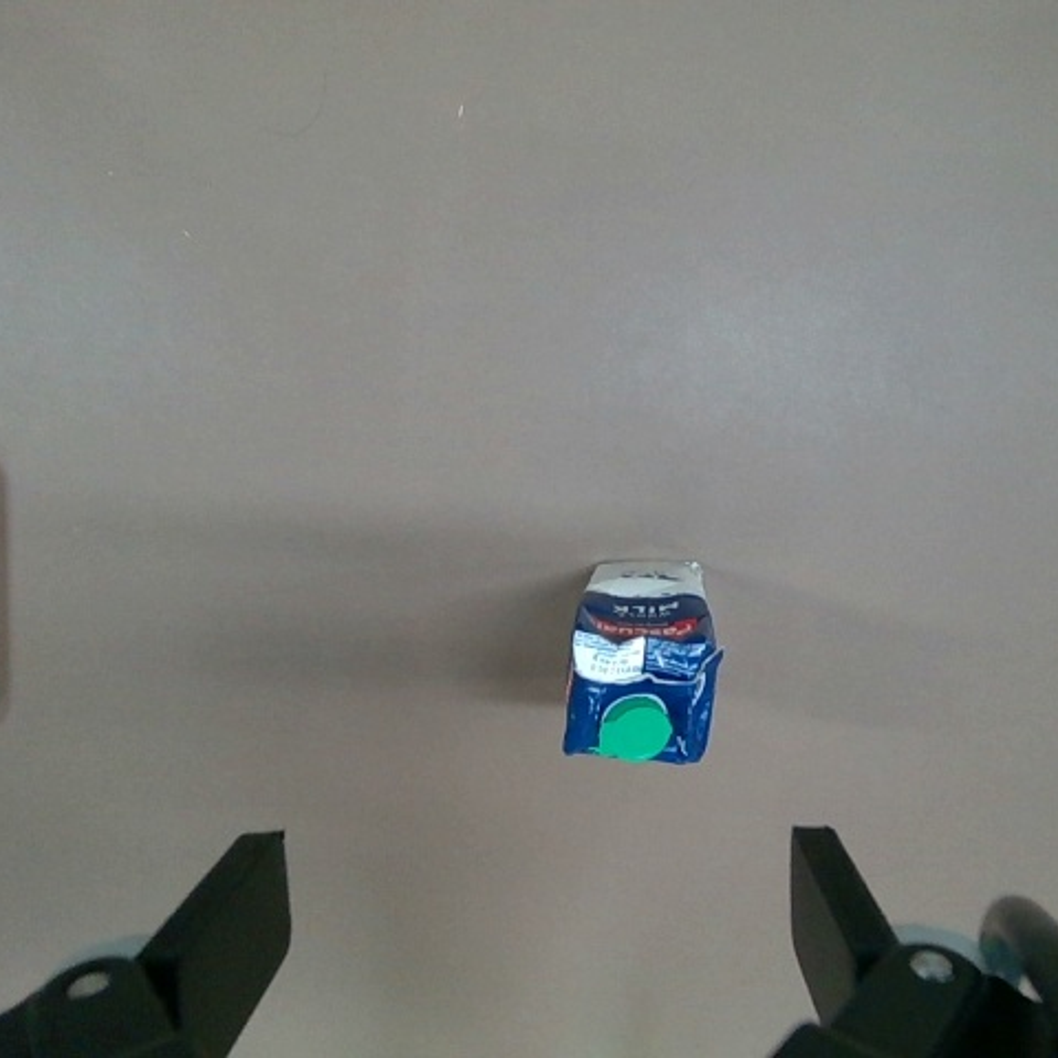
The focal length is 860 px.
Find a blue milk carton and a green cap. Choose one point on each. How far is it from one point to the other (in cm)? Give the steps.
Blue milk carton: pixel (646, 655), depth ≈ 40.0 cm
Green cap: pixel (638, 728), depth ≈ 40.2 cm
Difference across the image ≈ 3.5 cm
Depth difference = 40.2 − 40.0 = 0.2 cm
Total distance = √(difference across the image² + depth difference²) = √(3.5² + 0.2²) = 3.5 cm
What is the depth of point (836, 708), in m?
0.604
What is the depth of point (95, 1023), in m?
0.097
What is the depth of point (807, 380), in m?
0.576
